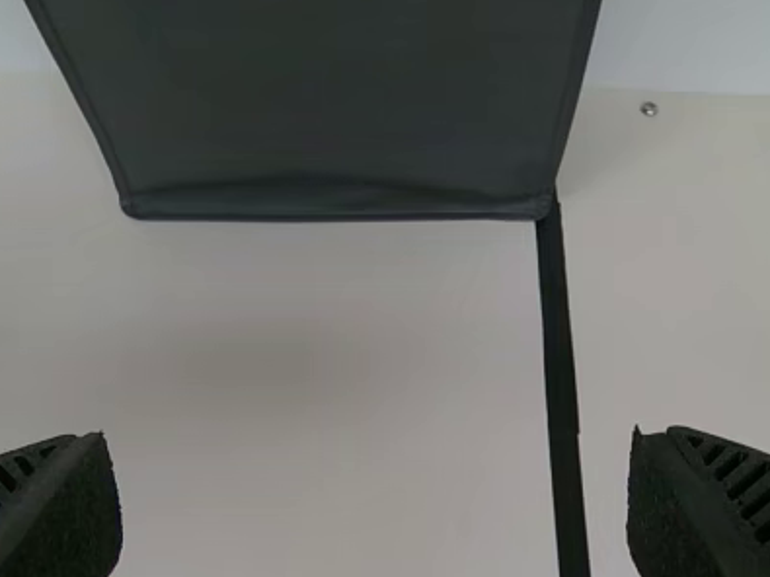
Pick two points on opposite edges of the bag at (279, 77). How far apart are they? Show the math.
Physical span ≈ 29.0 cm
Endpoints: (65, 77), (581, 77)
Span in pixels = 581 - 65 = 516 px
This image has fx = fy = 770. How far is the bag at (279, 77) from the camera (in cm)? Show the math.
Distance from the camera = focal length * physical span / span in pixels = 770 * 29.0 / 516 = 43.3 cm
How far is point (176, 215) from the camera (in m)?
0.52
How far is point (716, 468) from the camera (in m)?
0.10
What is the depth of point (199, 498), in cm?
44.3
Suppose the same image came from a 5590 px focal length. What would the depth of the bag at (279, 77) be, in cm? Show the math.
Distance from the camera = focal length * physical span / span in pixels = 5590 * 29.0 / 516 = 314.2 cm
